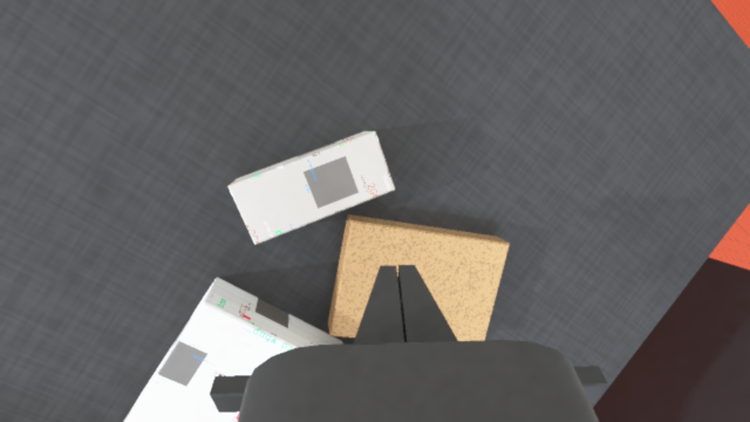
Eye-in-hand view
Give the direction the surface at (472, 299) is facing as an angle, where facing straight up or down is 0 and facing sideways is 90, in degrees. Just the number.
0

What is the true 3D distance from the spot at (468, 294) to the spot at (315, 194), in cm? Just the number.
9.8

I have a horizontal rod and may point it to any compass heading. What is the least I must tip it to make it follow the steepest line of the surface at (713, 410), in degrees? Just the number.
90

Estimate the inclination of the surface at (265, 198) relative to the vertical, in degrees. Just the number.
90

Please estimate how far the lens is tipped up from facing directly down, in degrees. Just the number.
17

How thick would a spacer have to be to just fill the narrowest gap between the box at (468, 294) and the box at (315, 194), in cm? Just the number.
0.9

